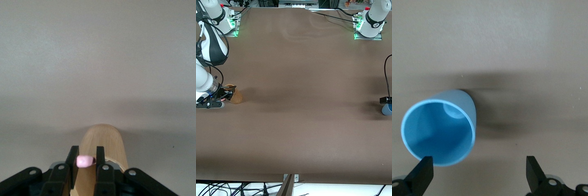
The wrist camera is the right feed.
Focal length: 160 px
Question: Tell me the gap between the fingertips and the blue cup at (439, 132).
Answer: 0.104 m

